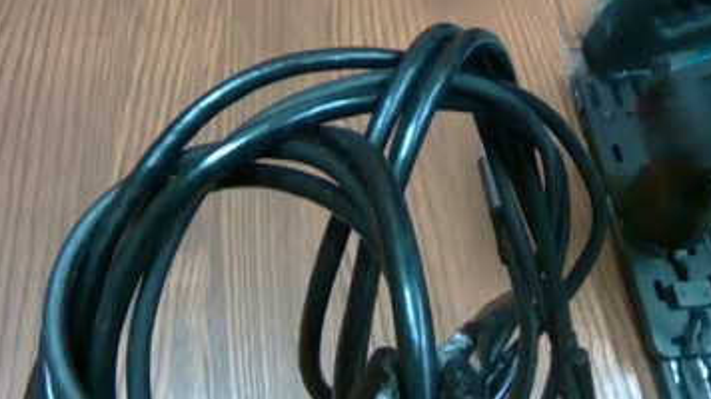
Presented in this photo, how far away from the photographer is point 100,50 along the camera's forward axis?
55.8 centimetres

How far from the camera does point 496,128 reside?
5.17 inches

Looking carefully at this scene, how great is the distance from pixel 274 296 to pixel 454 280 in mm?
125

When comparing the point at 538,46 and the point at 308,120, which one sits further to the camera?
the point at 538,46

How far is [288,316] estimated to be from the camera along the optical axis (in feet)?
1.484

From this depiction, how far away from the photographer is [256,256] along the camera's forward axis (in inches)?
18.60

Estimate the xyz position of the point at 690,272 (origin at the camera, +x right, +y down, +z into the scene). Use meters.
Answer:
(0.230, 0.051, 0.426)

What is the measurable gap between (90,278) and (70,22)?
1.699 feet

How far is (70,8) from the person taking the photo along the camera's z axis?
0.579 metres

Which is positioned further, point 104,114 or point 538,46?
point 538,46

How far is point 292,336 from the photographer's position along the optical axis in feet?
1.463

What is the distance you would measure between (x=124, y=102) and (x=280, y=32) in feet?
0.456

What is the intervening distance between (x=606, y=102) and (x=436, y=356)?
469 mm

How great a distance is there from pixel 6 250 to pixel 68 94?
133 millimetres

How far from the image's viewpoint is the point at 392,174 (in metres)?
0.105

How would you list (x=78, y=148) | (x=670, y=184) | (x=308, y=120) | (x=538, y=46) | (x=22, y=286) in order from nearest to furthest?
1. (x=308, y=120)
2. (x=670, y=184)
3. (x=22, y=286)
4. (x=78, y=148)
5. (x=538, y=46)

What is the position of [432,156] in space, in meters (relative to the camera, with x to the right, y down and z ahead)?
(0.062, -0.034, 0.510)

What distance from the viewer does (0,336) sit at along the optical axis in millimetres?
449

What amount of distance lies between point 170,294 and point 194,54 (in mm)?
209

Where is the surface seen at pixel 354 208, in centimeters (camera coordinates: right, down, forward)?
(0.0, 0.1, 11.1)

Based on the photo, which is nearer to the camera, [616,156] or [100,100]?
[616,156]

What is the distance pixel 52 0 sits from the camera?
58.4 cm

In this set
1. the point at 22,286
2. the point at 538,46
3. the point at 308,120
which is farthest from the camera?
the point at 538,46
